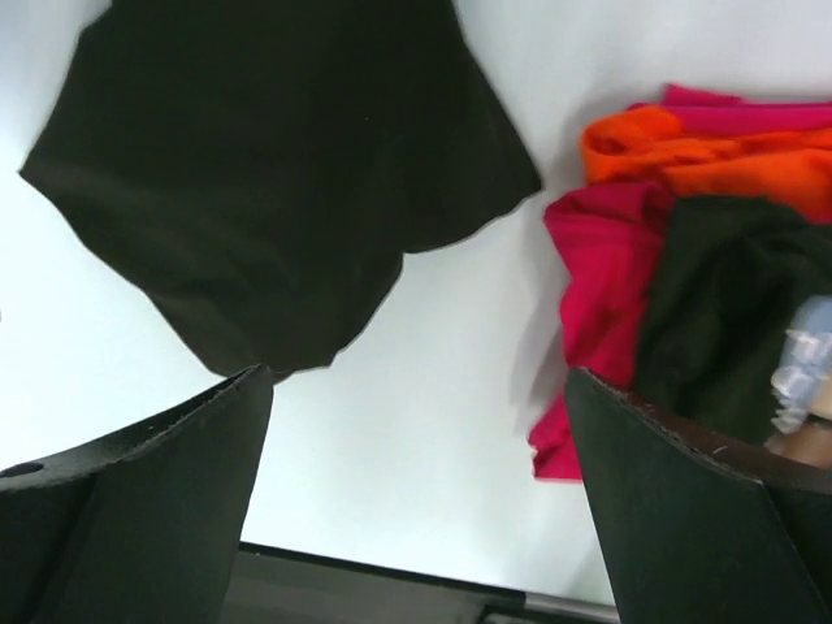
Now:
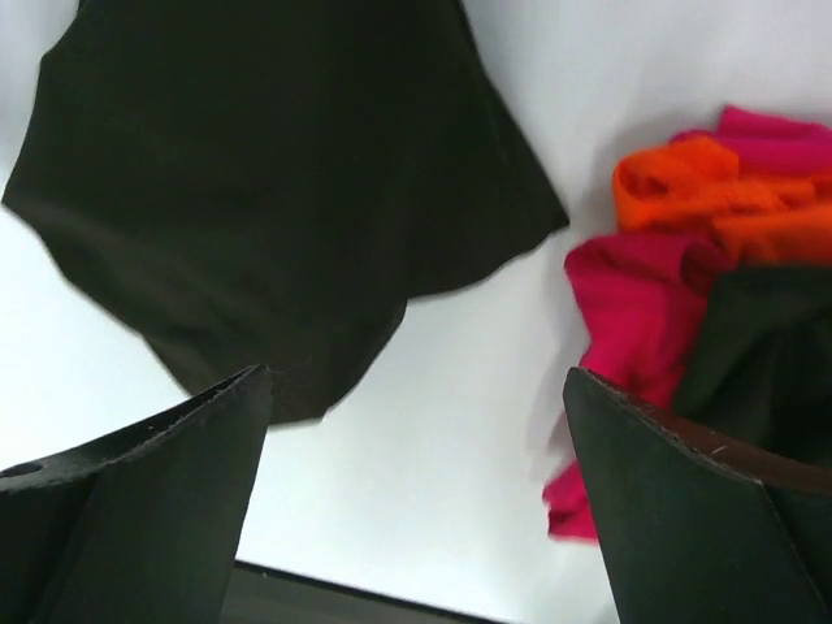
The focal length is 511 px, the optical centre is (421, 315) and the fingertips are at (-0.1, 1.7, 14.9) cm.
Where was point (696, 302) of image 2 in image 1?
[655, 239]
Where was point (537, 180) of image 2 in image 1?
[515, 142]
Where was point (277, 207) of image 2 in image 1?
[293, 163]
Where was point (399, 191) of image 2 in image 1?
[400, 150]
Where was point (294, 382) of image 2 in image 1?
[305, 330]
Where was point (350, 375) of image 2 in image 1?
[356, 320]
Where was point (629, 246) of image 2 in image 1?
[598, 194]
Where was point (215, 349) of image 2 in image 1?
[230, 300]
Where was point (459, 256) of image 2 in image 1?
[451, 211]
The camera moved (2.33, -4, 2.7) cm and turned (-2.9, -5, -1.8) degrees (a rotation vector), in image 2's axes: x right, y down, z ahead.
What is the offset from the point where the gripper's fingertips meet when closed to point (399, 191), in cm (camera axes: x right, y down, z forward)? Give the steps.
In image 1: (400, 150)
Lens distortion: small
With the camera's turn undone = (400, 150) rotated by (2.9, 5, 1.8) degrees = (450, 121)
Parallax in y = 121 - 191 = -70 px
Pixels from centre = 121 - 315 = -194 px
Depth = (focal length * move down - pixels from centre * move ahead) / parallax = (511 * (-4) - (-194) * 2.7) / (-70) = (-2044 - (-523.8)) / (-70) = -1520.2 / (-70) = 21.7 cm
Right of the camera = (x - centre x) * depth / focal length = (399 - 421) * 21.7 / 511 = -0.9 cm
Down from the camera = (y - centre y) * depth / focal length = (191 - 315) * 21.7 / 511 = -5.3 cm
Offset = (right, down, depth) - fingertips = (-0.9, -5.3, 21.7) - (-0.1, 1.7, 14.9) = (-0.8, -7.0, 6.8) cm
If I closed now, would that point be between the fingertips? no
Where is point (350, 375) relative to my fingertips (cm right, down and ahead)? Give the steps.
In image 1: (356, 320)
Lens distortion: small
With the camera's turn undone = (356, 320) rotated by (2.9, 5, 1.8) degrees = (401, 293)
Parallax in y = 293 - 375 = -82 px
Pixels from centre = 293 - 315 = -22 px
Depth = (focal length * move down - pixels from centre * move ahead) / parallax = (511 * (-4) - (-22) * 2.7) / (-82) = (-2044 - (-59.4)) / (-82) = -1984.6 / (-82) = 24.2 cm
Right of the camera = (x - centre x) * depth / focal length = (350 - 421) * 24.2 / 511 = -3.4 cm
Down from the camera = (y - centre y) * depth / focal length = (375 - 315) * 24.2 / 511 = 2.8 cm
Offset = (right, down, depth) - fingertips = (-3.4, 2.8, 24.2) - (-0.1, 1.7, 14.9) = (-3.3, 1.1, 9.3) cm
If I closed now, would that point be between the fingertips? no
